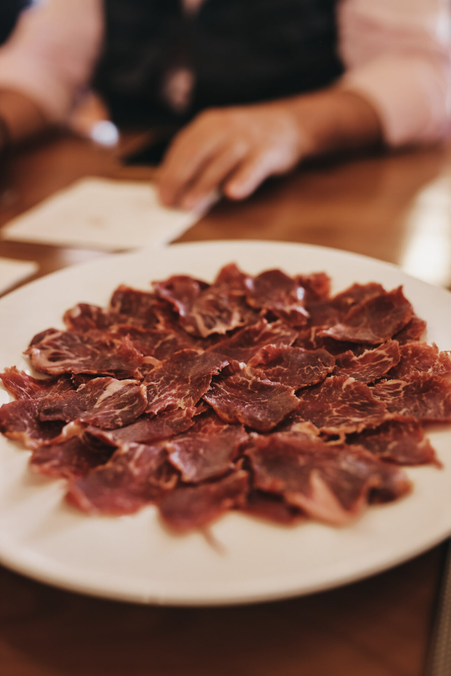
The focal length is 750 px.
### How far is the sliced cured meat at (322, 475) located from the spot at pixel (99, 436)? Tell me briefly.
Approximately 12.1 cm.

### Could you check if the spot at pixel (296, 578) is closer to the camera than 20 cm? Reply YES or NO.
NO

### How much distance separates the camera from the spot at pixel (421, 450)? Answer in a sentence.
I'd say 39.1 cm.

